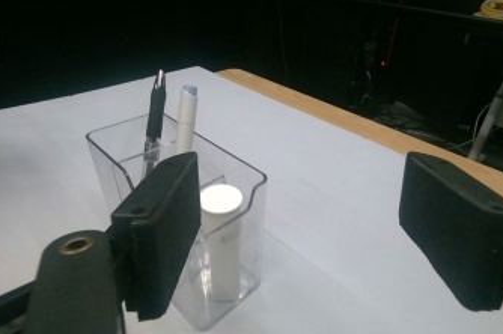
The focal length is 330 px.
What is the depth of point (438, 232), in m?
0.081
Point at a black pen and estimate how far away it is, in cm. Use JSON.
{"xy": [158, 91], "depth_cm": 26.0}
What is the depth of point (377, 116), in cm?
218.2
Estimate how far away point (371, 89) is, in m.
2.102
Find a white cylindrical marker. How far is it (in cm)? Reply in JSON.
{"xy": [220, 196], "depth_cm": 20.1}
